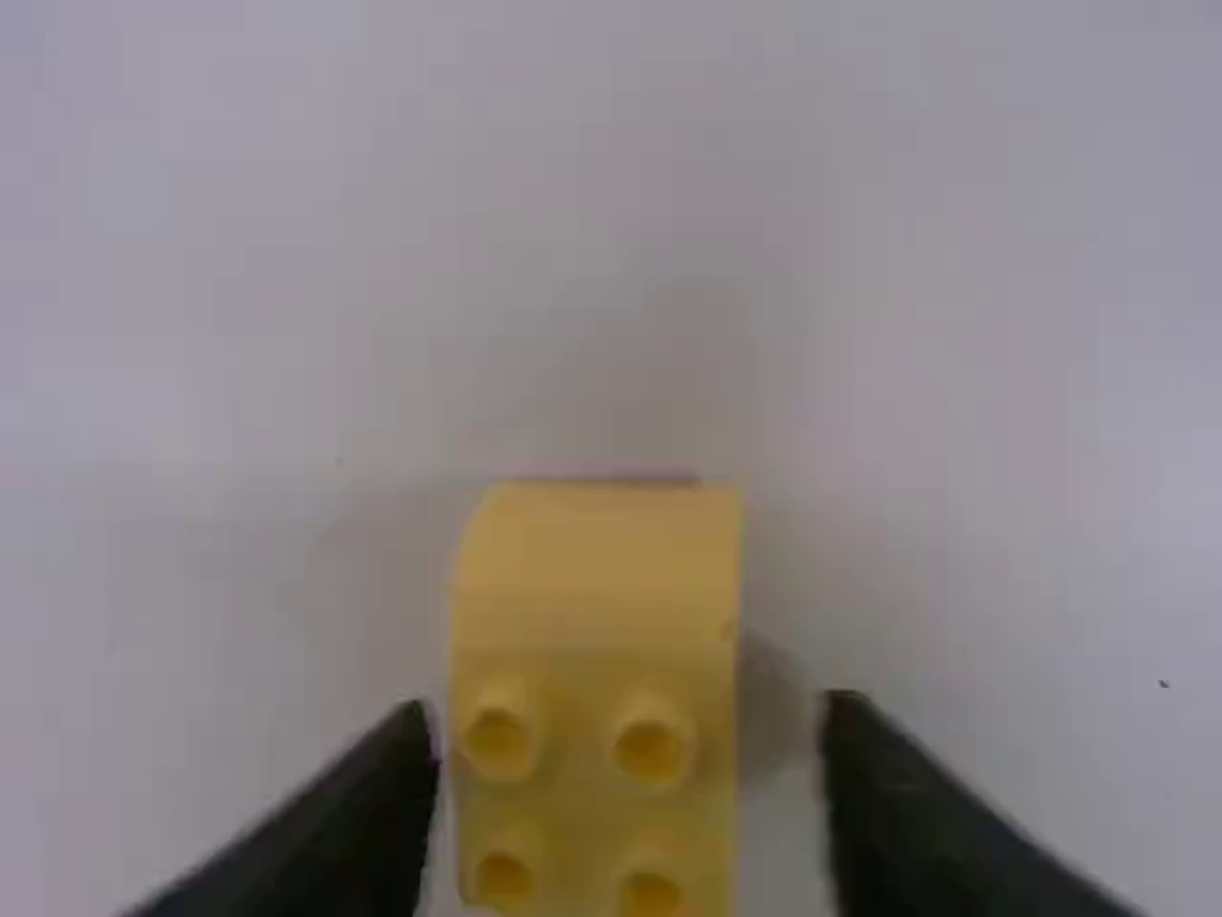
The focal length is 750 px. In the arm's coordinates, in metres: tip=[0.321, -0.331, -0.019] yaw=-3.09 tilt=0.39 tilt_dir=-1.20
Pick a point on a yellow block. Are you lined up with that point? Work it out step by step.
Yellow block: at (594, 574)
Spot straight below the gripper: (631, 736)
Gap right in the image ≈ -0.001 m
Gap up in the image ≈ 0.026 m
Image right, in the arm's axes = (cos(yaw), sin(yaw)) = (cos(-3.09), sin(-3.09)) = (-0.999, -0.052)
Image up, in the arm's axes = (-sin(yaw), cos(yaw)) = (0.052, -0.999)
Move = gap right × image right + gap up × image up = -0.001 × (-0.999, -0.052) + 0.026 × (0.052, -0.999) = (0.002, -0.026) m
Goal = tip + move = (0.321, -0.331) + (0.002, -0.026) = (0.323, -0.357) m
Length of the move = √(0.002² + (-0.026)²) = 0.026 m
Lined up (within 0.02 m)? 0.026 ≥ 0.02, so no
